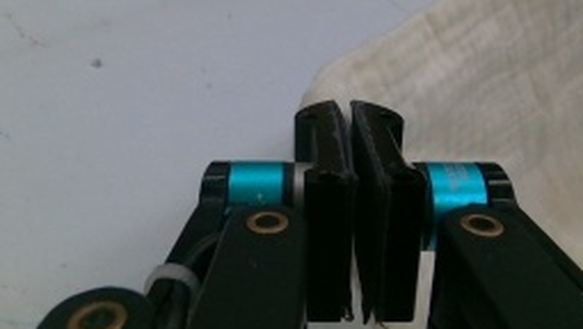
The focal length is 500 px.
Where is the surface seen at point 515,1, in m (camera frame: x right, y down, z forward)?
(0.088, -0.064, 0.190)

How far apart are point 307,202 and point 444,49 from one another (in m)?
0.117

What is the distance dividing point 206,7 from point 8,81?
0.387ft

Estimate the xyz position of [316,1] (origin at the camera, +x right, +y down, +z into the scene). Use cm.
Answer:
(1.7, -10.8, 32.0)

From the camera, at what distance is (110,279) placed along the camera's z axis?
0.187m

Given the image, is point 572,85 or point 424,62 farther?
point 572,85

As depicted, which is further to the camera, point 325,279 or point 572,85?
point 572,85

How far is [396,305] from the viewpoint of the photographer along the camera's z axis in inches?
3.28

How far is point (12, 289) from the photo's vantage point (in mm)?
179

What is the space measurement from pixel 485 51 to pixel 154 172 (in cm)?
14.6

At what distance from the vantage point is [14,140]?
0.711ft

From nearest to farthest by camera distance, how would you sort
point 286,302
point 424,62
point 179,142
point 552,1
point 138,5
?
point 286,302
point 424,62
point 552,1
point 179,142
point 138,5

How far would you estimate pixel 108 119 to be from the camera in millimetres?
232

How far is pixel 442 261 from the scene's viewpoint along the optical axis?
0.073m

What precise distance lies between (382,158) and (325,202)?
0.041 ft

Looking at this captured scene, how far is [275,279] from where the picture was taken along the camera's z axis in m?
0.062

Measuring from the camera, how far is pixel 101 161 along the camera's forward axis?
0.218 m

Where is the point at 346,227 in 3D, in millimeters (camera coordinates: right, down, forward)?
(9, 10, 82)

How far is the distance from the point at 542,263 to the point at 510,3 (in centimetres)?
15.6

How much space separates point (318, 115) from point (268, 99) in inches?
6.33

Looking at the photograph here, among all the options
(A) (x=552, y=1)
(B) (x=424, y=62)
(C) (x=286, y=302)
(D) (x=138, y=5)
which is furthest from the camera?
(D) (x=138, y=5)

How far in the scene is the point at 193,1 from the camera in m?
0.299

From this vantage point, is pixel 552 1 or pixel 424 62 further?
pixel 552 1
